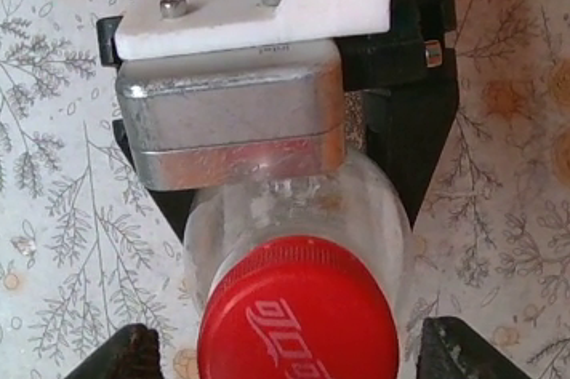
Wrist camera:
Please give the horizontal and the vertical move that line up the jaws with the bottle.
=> Right: 0.1 centimeters, then up: 1.5 centimeters.
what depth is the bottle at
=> 9.1 centimeters.
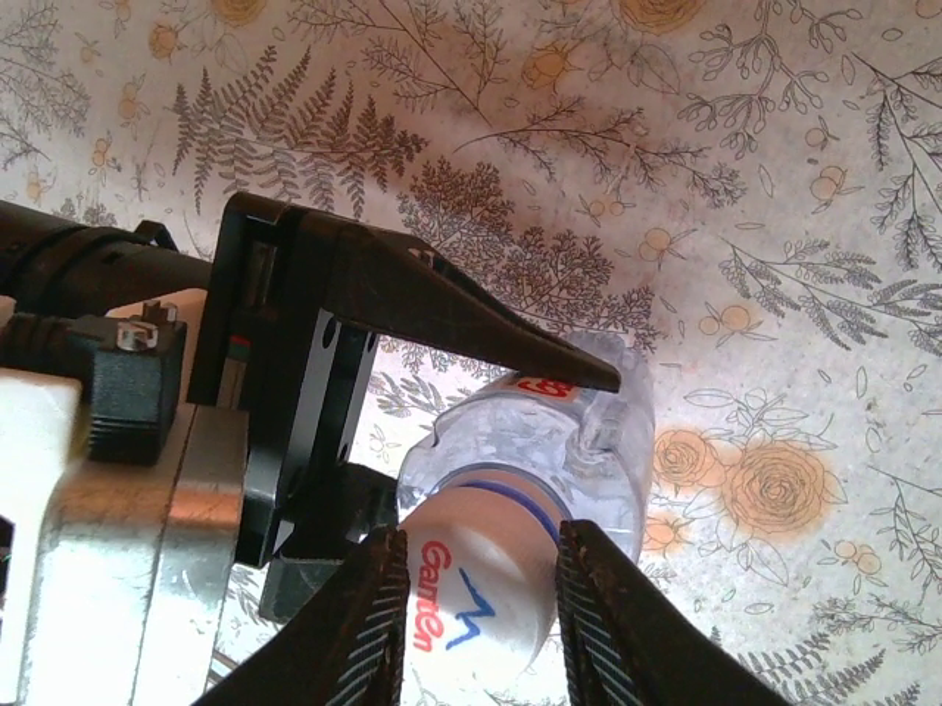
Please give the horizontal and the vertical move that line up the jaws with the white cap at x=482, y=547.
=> Left: 0.1 centimeters, then up: 0.6 centimeters.
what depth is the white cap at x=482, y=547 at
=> 8.9 centimeters.
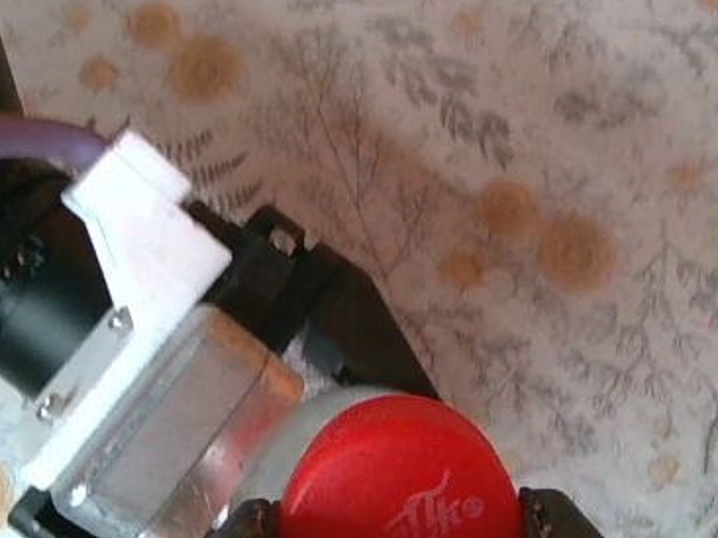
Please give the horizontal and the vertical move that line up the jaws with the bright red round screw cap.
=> Right: 0.0 centimeters, then up: 0.9 centimeters.
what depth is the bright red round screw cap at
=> 8.6 centimeters.
